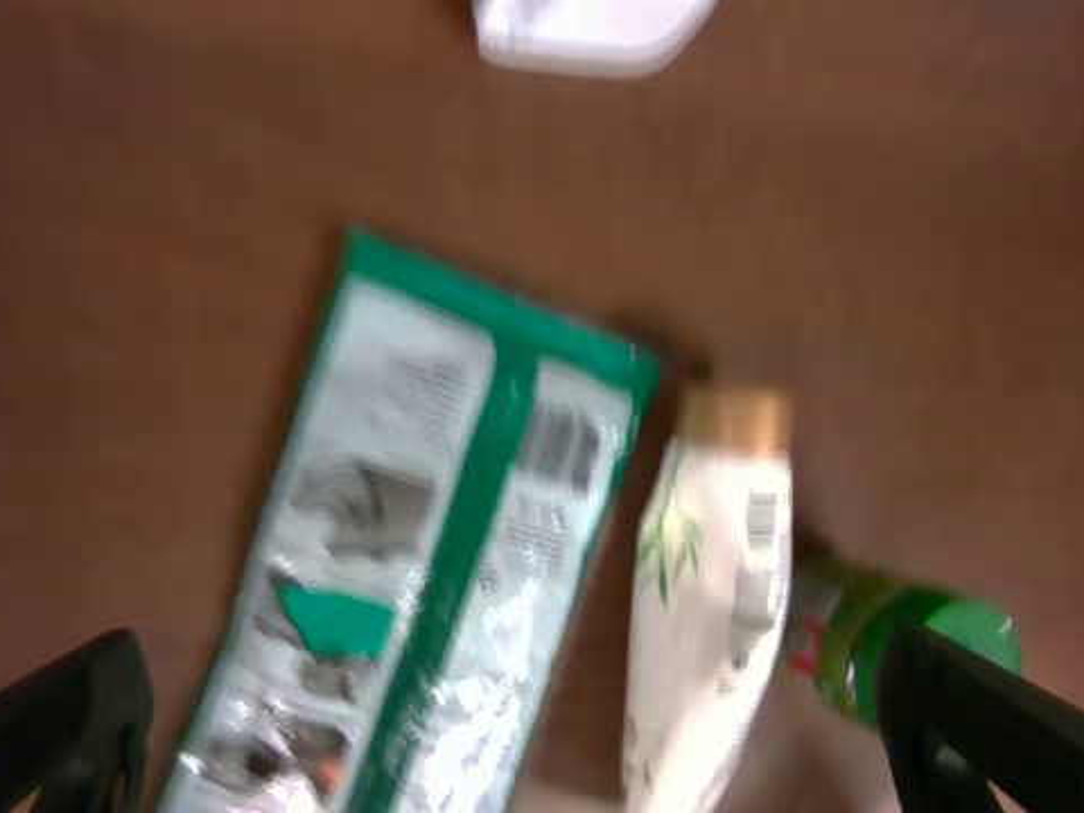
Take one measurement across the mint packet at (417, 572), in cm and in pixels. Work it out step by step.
Real size ≈ 12.9 cm
Edges: (260, 520), (566, 622)
Size in pixels = √((566 - 260)² + (622 - 520)²) = 323 px
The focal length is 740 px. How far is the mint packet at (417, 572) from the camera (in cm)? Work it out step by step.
Depth = focal length · real size / size in pixels = 740 · 12.9 / 323 = 29.6 cm
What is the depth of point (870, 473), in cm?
37.5
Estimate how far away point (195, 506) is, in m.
0.274
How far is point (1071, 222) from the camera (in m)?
0.419
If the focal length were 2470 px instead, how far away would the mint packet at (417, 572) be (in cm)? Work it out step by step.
Depth = focal length · real size / size in pixels = 2470 · 12.9 / 323 = 98.6 cm
